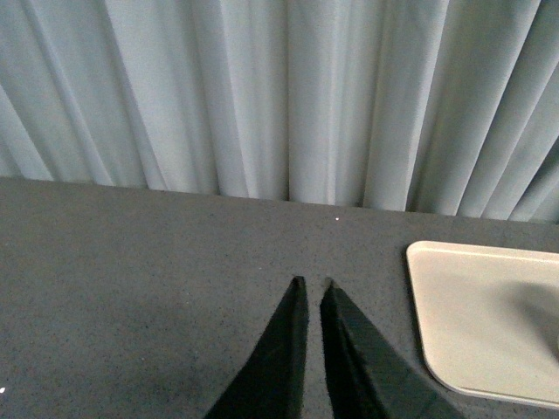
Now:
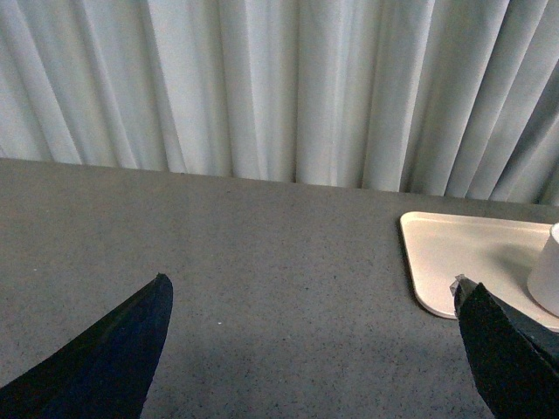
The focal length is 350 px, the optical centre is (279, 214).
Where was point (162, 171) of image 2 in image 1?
[141, 189]
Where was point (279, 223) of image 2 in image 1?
[267, 257]
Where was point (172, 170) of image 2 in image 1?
[151, 187]
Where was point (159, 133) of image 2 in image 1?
[134, 146]
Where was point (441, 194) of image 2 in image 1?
[453, 213]
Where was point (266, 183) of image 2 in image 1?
[255, 203]
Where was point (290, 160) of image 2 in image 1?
[282, 175]
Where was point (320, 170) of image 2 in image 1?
[315, 187]
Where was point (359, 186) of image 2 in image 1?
[359, 204]
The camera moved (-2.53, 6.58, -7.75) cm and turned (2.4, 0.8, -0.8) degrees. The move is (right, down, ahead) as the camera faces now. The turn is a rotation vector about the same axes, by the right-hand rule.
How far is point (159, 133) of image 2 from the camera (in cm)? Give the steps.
Match in image 1: (134, 146)
Lens distortion: small
Without the rotation = (134, 146) rotated by (-2.4, -0.8, 0.8) degrees = (130, 159)
Parallax in x = 130 − 159 = -29 px
Pixels from centre = 130 − 279 = -149 px
Depth = (focal length × move right − pixels from centre × move ahead) / parallax = (350 × (-2.53) − (-149) × (-7.75)) / (-29) = (-885.5 − 1154.75) / (-29) = -2040.25 / (-29) = 70.4 cm
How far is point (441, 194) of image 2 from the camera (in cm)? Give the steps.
Match in image 1: (453, 213)
Lens distortion: small
Without the rotation = (453, 213) rotated by (-2.4, -0.8, 0.8) degrees = (447, 230)
Parallax in y = 230 − 194 = 36 px
Pixels from centre = 230 − 214 = 16 px
Depth = (focal length × move down − pixels from centre × move ahead) / parallax = (350 × 6.58 − 16 × (-7.75)) / 36 = (2303 − (-124)) / 36 = 2427 / 36 = 67.4 cm
